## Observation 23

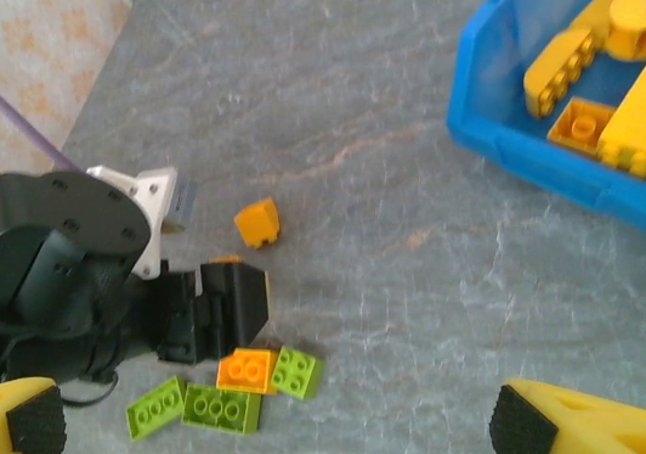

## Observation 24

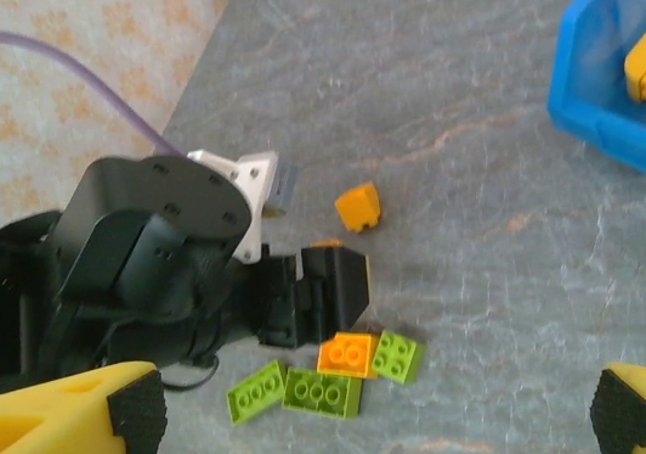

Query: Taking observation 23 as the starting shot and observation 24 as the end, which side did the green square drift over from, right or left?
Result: left
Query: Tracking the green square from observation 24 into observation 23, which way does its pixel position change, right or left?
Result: left
